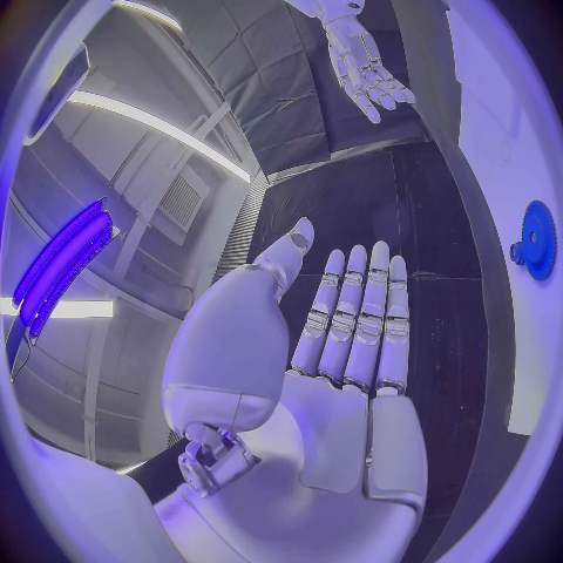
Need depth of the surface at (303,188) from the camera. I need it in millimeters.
Somewhere near 998 mm.
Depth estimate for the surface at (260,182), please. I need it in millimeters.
1345 mm, roughly.
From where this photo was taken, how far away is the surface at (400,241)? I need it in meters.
0.595 m, roughly.
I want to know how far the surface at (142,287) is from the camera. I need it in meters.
1.185 m or so.
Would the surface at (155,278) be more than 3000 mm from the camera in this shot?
no
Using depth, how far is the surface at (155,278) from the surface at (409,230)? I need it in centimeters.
That's roughly 198.6 cm.
